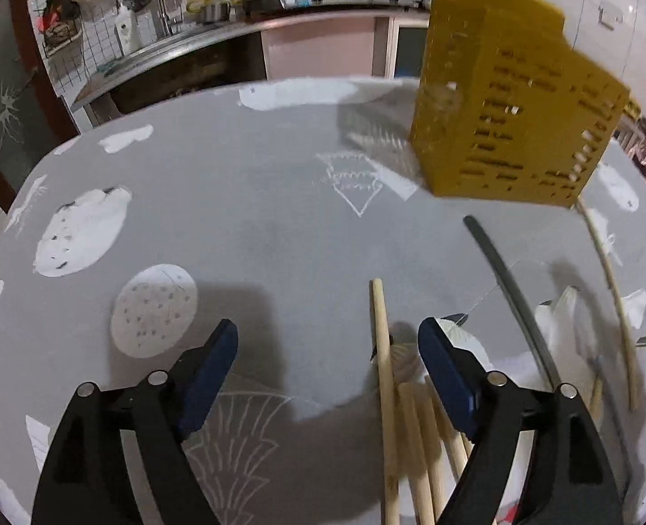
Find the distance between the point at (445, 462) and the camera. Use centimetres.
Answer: Approx. 8.9 centimetres
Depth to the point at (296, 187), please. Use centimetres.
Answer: Approx. 17.6 centimetres
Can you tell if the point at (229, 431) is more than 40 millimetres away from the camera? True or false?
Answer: True
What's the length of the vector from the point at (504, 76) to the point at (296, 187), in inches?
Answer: Approx. 5.7 inches
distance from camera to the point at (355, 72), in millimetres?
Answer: Approx. 1014 millimetres
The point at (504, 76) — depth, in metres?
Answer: Approx. 0.097 metres
